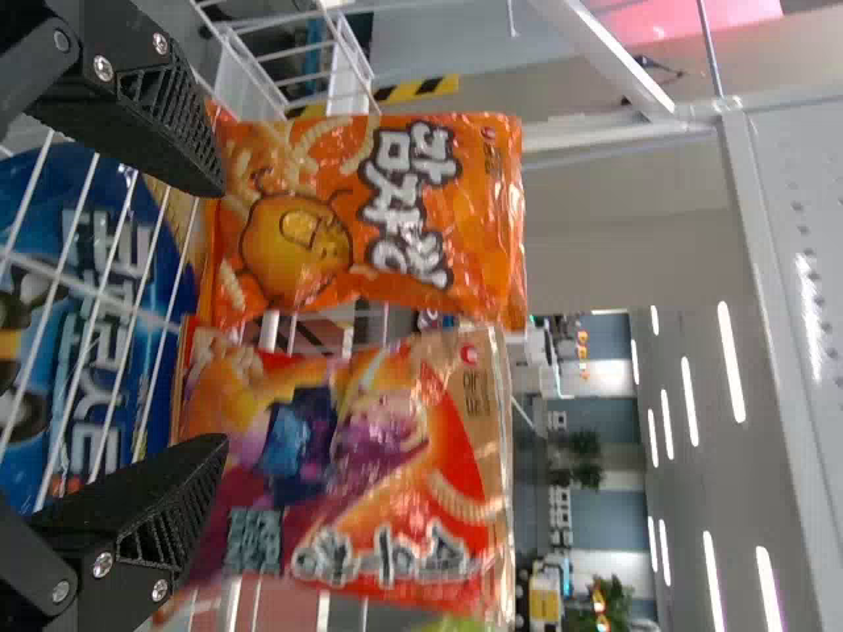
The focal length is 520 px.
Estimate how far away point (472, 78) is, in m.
1.90
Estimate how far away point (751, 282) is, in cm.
31.3
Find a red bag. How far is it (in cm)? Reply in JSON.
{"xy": [356, 461], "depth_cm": 27.1}
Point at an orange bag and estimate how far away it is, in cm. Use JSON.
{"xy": [316, 211], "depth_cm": 33.0}
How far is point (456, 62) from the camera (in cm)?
190.9
